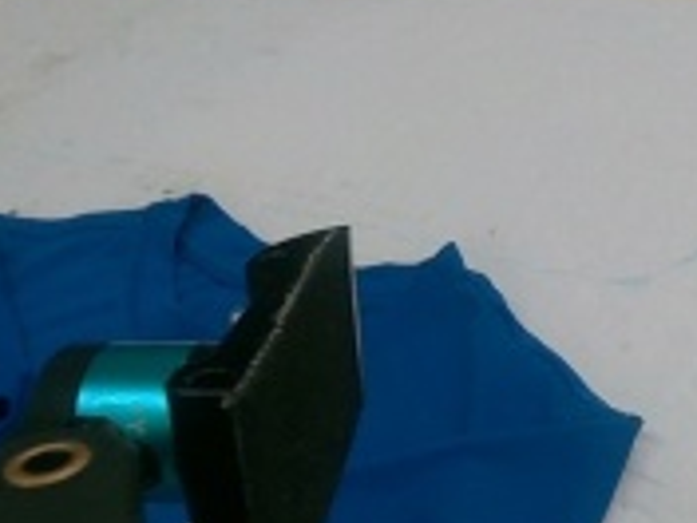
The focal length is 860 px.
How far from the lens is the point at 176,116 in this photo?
451 millimetres

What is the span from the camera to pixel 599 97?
0.353 m

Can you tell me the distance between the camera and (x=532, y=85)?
376mm

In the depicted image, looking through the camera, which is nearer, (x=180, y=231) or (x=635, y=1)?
(x=180, y=231)

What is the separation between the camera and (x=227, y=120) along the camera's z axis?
0.430 m

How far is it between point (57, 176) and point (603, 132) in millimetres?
254

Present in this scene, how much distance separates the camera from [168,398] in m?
0.077

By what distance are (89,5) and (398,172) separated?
36.0cm

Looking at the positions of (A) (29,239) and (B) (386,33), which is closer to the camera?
(A) (29,239)

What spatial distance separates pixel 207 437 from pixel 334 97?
0.356m

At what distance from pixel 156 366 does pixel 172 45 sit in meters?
0.470

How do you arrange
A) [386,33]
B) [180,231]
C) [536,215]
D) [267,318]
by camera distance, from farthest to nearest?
[386,33]
[180,231]
[536,215]
[267,318]

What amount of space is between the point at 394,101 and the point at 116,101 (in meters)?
0.164

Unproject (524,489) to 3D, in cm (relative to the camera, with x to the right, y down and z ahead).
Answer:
(4.3, 5.6, 20.6)

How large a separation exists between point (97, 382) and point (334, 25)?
1.398 ft

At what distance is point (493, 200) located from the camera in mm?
319

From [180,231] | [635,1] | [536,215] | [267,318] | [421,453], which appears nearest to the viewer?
[267,318]

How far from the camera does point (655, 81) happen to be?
13.75 inches

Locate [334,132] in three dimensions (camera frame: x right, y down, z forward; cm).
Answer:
(-0.4, -5.7, 39.2)

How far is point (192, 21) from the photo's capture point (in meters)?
0.549

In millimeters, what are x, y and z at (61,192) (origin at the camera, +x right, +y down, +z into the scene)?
(-126, -31, 421)

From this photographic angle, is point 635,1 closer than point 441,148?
No

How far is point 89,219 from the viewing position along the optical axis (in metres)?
0.380
